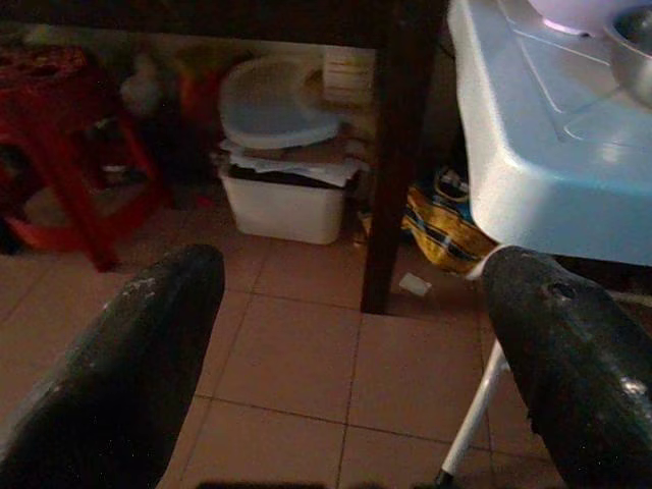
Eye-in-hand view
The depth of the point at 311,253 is 42.0 inches.
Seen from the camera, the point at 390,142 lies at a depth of 25.1 inches.
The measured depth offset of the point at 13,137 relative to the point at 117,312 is 29.5 inches.
